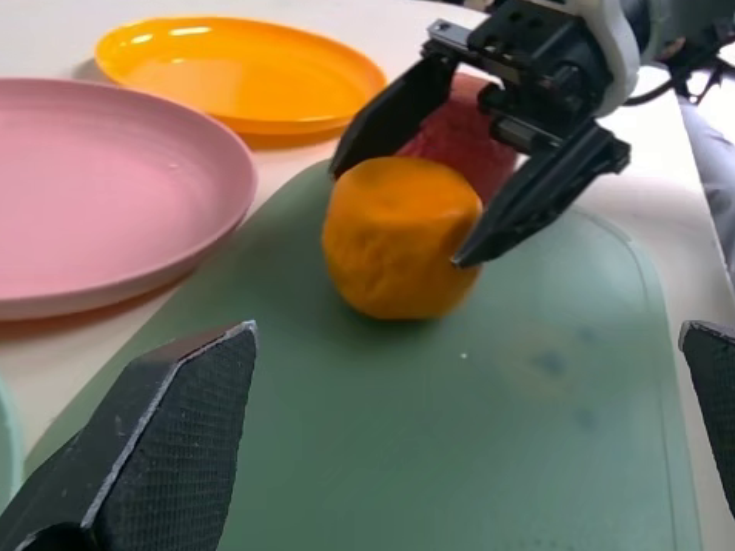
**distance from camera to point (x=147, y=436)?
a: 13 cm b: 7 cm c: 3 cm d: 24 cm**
b: 7 cm

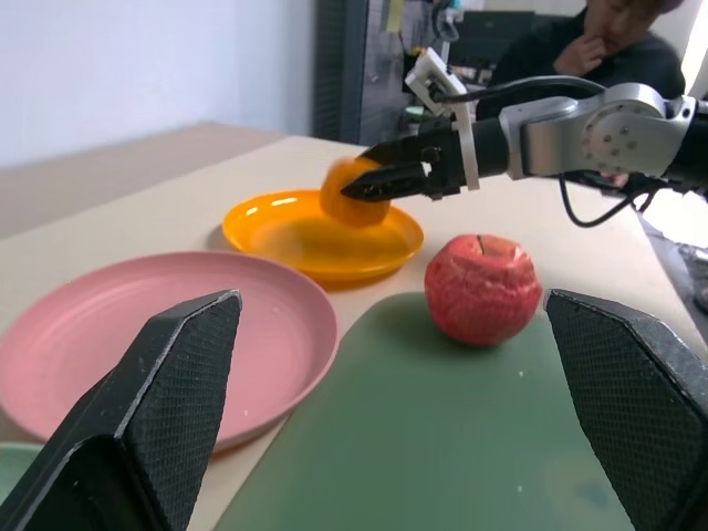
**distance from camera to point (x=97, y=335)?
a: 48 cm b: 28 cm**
b: 28 cm

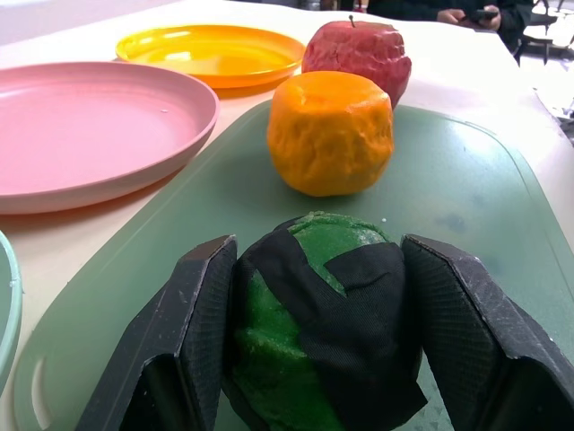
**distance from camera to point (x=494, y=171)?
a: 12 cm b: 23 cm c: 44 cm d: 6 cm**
b: 23 cm

